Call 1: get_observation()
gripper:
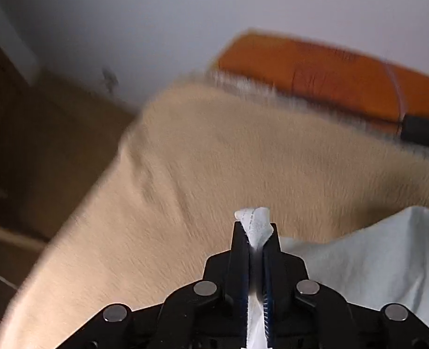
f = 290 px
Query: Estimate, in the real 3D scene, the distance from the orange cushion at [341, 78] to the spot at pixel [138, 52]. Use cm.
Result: 39 cm.
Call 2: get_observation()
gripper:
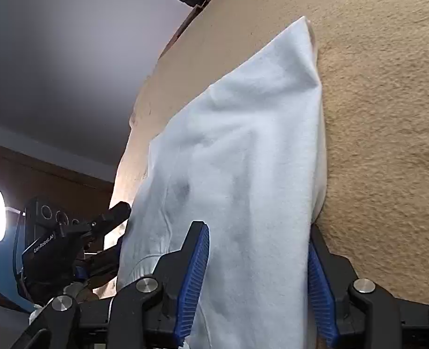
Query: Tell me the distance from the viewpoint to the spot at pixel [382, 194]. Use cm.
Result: 10 cm.
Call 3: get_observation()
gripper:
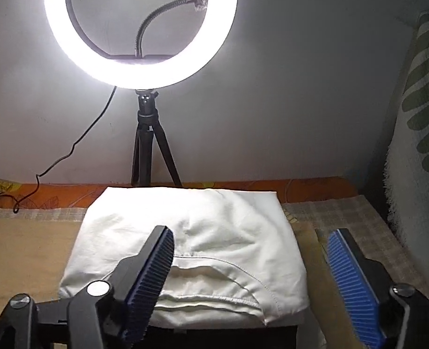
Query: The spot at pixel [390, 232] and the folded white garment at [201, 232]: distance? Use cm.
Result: 37 cm.
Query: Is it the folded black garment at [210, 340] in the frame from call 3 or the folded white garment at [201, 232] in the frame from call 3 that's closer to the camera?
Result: The folded black garment.
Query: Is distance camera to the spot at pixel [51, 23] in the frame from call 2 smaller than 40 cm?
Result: No.
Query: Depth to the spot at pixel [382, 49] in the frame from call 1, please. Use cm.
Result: 21 cm.
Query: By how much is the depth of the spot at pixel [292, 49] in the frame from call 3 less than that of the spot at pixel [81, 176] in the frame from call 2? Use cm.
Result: 100 cm.
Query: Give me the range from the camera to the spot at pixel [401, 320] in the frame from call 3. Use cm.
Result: 6 cm.
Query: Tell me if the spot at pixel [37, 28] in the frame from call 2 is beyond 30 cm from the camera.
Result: Yes.
